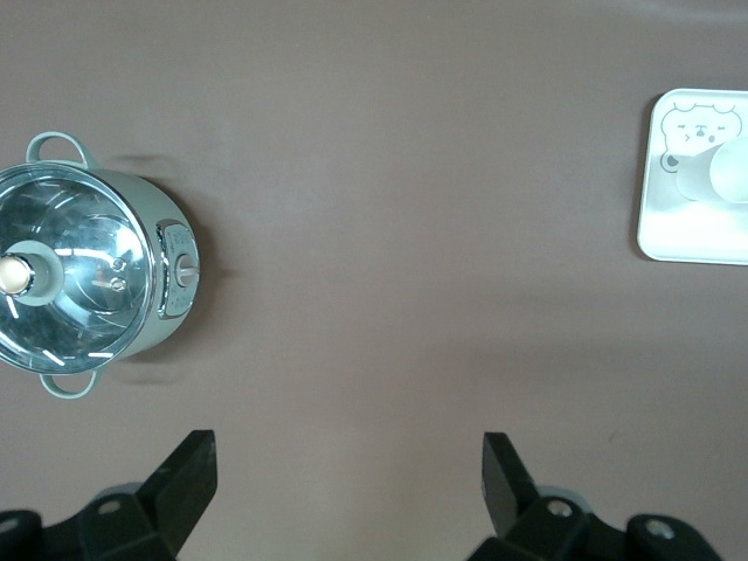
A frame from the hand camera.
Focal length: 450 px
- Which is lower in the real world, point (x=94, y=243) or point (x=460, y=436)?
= point (x=460, y=436)
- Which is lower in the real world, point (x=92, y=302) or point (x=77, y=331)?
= point (x=92, y=302)
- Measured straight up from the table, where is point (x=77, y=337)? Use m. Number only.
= 0.106
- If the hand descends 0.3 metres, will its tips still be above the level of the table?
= yes
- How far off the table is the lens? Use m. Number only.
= 0.625
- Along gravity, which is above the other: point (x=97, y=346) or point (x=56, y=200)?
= point (x=97, y=346)
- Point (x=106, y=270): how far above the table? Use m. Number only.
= 0.075
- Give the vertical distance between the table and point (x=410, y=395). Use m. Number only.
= 0.000
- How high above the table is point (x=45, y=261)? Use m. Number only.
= 0.169
